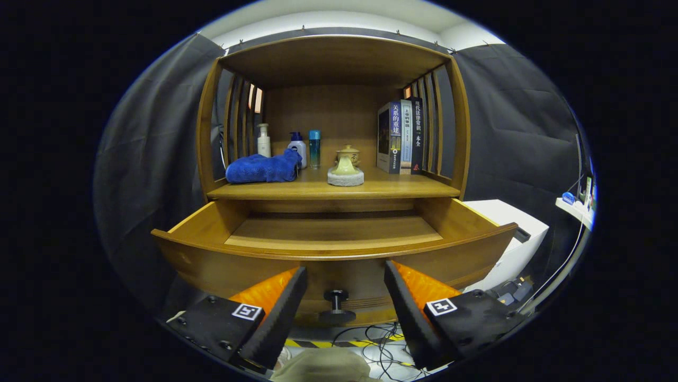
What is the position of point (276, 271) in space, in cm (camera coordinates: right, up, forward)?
(-6.2, -8.3, 13.2)

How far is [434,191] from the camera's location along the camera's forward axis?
0.30m

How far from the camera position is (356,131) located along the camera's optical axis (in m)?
0.58

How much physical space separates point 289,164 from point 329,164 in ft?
0.92

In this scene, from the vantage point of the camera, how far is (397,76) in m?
0.40

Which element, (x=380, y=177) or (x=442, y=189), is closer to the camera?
(x=442, y=189)

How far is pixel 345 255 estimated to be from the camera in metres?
0.13

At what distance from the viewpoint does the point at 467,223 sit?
0.808 ft

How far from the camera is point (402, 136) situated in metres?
0.43

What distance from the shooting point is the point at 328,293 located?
0.14m

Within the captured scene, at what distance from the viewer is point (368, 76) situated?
0.43m

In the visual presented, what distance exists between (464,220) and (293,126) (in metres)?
0.62

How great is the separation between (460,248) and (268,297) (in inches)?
7.07

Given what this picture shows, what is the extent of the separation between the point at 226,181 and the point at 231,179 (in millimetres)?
34

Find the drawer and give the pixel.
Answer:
(333, 249)

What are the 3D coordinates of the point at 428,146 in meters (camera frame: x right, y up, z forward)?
(0.236, 0.149, 0.418)

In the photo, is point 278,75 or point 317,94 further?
point 317,94

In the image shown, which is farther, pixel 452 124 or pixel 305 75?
pixel 452 124

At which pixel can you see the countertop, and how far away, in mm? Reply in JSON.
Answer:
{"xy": [381, 188], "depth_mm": 314}
